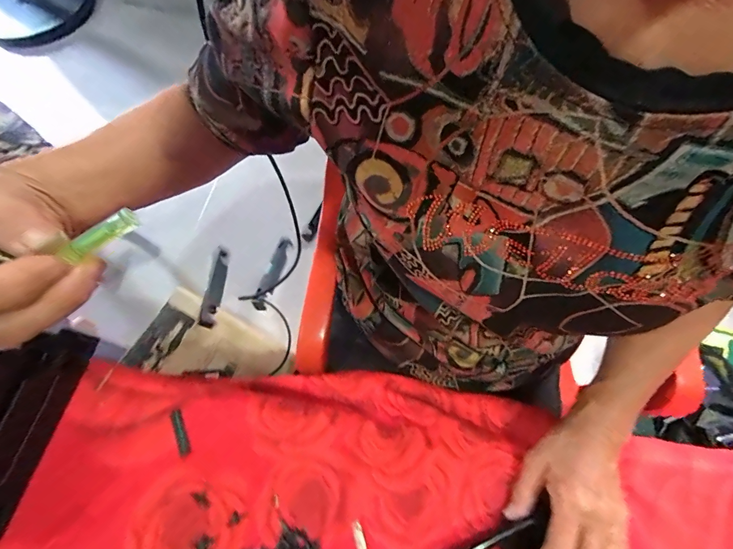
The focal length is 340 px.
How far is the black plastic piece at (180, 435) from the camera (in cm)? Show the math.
Edges: (174, 409), (186, 456)
True size ≈ 4.8 cm
Size in the image = √((186 − 174)² + (456 − 409)²) = 49 px
Distance from the camera = focal length × true size ÷ size in the image = 340 × 4.8 ÷ 49 = 33.3 cm
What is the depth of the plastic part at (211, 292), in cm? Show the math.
Edges: (225, 249), (204, 327)
True size ≈ 17.0 cm
Size in the image = √((225 − 204)² + (327 − 249)²) = 81 px
Distance from the camera = focal length × true size ÷ size in the image = 340 × 17.0 ÷ 81 = 71.4 cm
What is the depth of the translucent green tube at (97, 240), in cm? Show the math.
Edges: (60, 258), (135, 214)
True size ≈ 3.9 cm
Size in the image = √((135 − 60)² + (258 − 214)²) = 87 px
Distance from the camera = focal length × true size ÷ size in the image = 340 × 3.9 ÷ 87 = 15.2 cm
